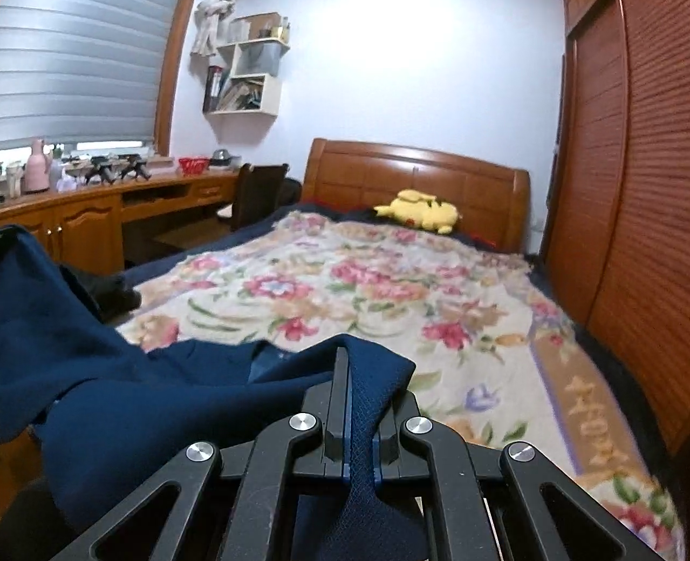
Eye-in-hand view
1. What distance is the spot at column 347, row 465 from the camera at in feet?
Roughly 0.2 feet
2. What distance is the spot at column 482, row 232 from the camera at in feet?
Roughly 6.3 feet
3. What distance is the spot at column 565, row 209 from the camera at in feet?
Roughly 4.5 feet
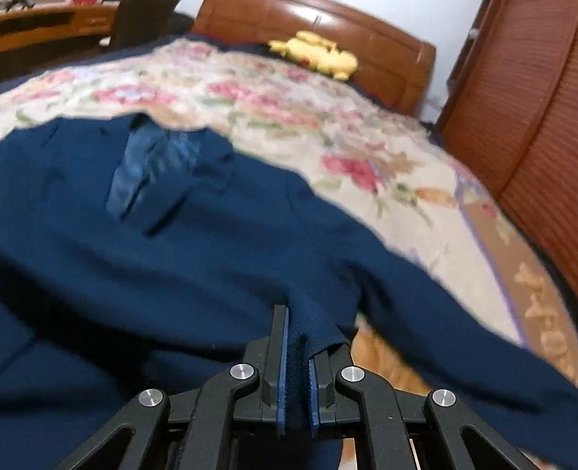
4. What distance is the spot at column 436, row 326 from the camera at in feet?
Roughly 0.8 feet
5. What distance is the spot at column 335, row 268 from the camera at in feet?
Roughly 0.8 feet
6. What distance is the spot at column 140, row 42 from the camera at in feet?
Roughly 3.6 feet
